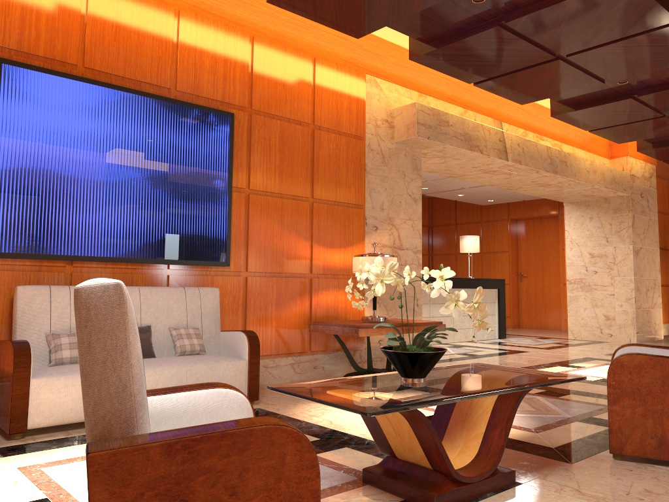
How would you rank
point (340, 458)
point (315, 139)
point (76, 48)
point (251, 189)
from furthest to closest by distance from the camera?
point (315, 139) > point (251, 189) > point (76, 48) > point (340, 458)

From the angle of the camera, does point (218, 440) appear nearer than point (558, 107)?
Yes

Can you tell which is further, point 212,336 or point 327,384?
point 212,336

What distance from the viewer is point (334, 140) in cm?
641

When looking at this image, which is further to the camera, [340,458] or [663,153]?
[663,153]

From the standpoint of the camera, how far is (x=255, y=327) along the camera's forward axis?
5.56m

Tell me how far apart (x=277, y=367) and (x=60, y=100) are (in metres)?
3.11

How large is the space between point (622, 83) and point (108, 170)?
19.0 feet

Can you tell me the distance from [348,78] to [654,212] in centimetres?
818

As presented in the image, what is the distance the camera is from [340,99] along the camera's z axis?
6514 mm

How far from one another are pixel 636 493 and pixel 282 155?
4236 mm

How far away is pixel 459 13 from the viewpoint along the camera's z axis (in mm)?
5134

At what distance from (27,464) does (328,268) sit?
3619 mm

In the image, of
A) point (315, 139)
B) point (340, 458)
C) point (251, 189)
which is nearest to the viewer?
point (340, 458)

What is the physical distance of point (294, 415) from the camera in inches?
169

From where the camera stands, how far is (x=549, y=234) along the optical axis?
545 inches

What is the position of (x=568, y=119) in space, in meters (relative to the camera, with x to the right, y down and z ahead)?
(3.22, -1.49, 7.98)

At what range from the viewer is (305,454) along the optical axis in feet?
4.89

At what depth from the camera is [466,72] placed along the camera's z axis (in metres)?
6.29

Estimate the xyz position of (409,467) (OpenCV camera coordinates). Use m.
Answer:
(0.35, 1.14, 2.75)

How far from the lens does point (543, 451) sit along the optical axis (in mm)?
3415

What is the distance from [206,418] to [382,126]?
17.9 ft

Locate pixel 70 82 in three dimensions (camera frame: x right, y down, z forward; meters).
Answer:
(-2.06, -1.13, 4.52)
